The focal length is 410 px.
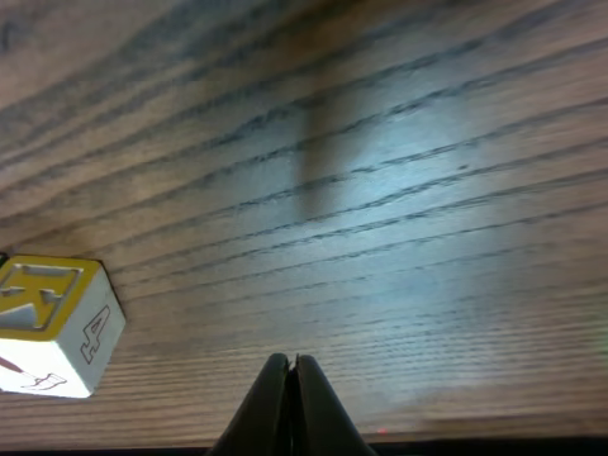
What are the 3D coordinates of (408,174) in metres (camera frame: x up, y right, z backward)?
(0.013, 0.025, -0.098)

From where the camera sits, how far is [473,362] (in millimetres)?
148

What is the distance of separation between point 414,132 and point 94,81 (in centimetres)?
7.1

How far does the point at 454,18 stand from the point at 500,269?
0.07 metres

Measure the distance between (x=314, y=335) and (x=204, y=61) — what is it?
9.7 cm

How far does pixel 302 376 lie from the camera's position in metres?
0.08

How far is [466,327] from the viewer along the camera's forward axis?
0.444ft

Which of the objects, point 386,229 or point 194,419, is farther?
point 194,419

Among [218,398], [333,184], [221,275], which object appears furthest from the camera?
[218,398]

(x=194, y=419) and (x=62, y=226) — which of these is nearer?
(x=62, y=226)

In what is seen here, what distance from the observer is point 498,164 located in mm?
95

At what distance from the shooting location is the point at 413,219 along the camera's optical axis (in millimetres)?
107

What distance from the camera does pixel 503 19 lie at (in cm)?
7.6

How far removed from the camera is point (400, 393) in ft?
0.55

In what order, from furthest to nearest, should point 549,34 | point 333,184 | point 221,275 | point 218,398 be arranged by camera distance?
point 218,398
point 221,275
point 333,184
point 549,34

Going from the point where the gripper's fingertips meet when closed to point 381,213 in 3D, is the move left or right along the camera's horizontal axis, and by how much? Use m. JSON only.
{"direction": "right", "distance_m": 0.023}

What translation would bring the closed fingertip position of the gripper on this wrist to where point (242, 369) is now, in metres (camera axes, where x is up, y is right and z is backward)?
(-0.022, -0.021, -0.068)

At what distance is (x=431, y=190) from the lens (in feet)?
0.33

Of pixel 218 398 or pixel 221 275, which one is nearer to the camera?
pixel 221 275

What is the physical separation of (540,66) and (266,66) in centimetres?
5.4

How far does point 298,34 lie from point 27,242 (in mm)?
104

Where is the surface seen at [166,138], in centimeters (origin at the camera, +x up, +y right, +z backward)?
(2.1, -3.3, -9.6)

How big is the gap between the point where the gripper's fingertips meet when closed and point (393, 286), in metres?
0.05

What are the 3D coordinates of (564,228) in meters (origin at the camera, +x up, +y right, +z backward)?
(0.000, 0.066, -0.106)

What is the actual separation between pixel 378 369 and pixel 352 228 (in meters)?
0.07

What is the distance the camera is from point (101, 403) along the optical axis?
0.633 feet

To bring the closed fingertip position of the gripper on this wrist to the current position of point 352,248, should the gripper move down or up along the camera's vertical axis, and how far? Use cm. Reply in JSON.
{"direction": "up", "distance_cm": 2.9}
